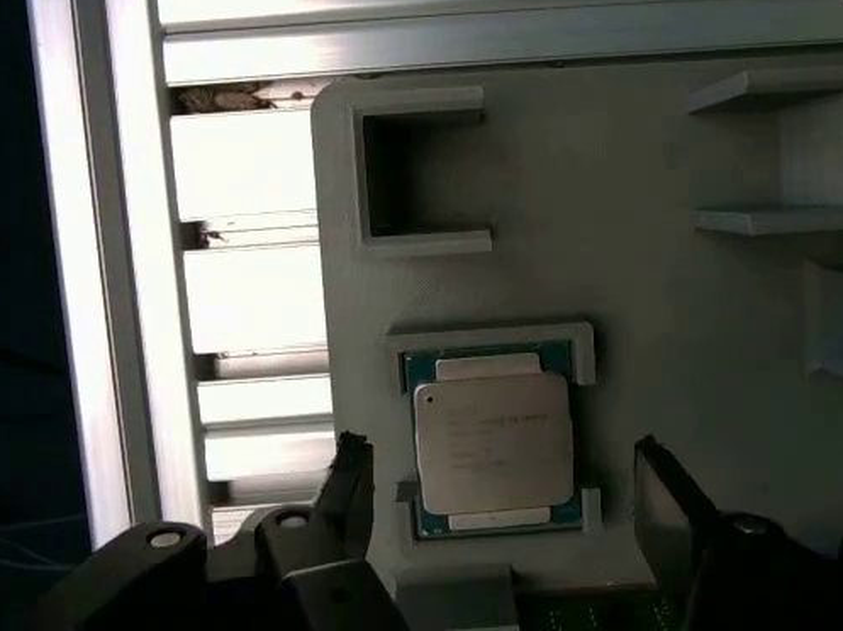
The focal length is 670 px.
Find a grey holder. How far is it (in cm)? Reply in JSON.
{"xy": [813, 121], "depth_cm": 17.6}
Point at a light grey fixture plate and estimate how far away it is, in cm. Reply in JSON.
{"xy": [591, 165], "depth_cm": 19.3}
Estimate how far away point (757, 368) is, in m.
0.20
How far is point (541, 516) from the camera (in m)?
0.19
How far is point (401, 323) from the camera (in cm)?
19.4
